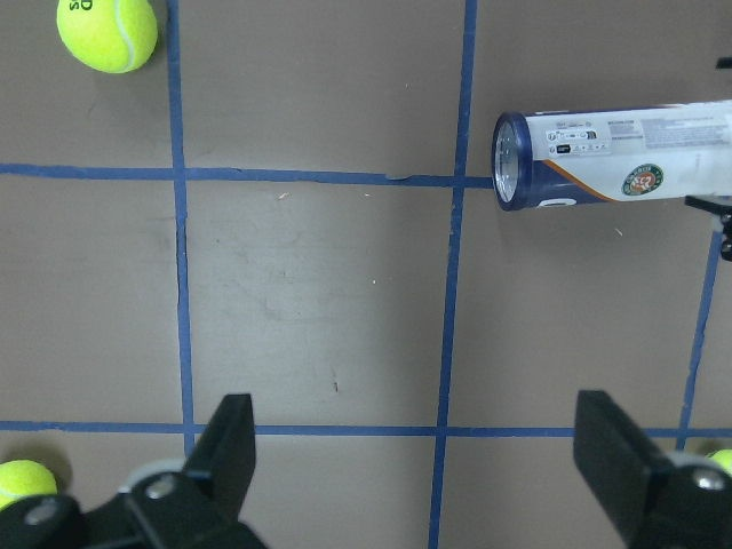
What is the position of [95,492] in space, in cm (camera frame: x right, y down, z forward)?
(-27.2, 21.4, 51.8)

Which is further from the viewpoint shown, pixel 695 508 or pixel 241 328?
pixel 241 328

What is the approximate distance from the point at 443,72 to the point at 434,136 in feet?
0.17

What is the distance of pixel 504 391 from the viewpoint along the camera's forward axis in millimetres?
511

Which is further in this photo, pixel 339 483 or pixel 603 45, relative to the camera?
pixel 339 483

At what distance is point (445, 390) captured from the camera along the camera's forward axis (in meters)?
0.51

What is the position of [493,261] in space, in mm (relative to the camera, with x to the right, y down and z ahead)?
(106, -10, 482)

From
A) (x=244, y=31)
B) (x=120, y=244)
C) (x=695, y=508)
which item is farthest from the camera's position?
(x=120, y=244)

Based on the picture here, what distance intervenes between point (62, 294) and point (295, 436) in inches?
9.73

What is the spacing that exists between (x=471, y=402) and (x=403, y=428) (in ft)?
0.23

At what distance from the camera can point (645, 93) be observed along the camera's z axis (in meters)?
0.46

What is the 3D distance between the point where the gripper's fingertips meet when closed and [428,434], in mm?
380

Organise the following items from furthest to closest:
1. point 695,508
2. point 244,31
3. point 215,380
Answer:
point 215,380 → point 244,31 → point 695,508

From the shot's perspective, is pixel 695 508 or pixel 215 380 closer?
pixel 695 508

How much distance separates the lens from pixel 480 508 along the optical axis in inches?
21.21

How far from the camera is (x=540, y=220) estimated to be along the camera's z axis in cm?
47.6

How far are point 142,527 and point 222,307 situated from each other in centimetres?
40.5

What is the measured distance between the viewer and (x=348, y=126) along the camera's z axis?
45.2 cm

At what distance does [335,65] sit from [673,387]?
0.43m

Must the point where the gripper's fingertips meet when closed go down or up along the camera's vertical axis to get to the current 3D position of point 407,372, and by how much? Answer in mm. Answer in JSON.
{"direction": "down", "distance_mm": 55}

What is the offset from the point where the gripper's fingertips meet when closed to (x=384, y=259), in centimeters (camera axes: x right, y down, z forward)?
(-0.3, -5.1, 31.9)

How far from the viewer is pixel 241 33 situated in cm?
43.3

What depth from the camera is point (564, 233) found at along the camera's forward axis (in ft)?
1.57

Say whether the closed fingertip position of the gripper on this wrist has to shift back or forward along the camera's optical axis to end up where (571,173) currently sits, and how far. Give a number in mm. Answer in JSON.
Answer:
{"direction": "forward", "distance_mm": 233}

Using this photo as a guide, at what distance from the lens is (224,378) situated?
49.7cm

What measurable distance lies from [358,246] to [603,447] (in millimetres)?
361

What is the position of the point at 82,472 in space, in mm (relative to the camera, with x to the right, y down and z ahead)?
(-282, 193, 513)
